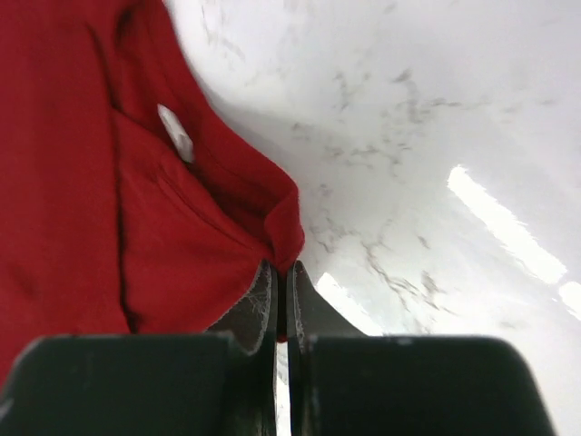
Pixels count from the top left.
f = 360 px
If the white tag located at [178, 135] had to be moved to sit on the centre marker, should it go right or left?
right
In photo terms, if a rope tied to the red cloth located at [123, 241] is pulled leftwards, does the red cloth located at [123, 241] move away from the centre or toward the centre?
away from the centre
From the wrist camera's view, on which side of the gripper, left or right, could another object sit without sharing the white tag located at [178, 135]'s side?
right
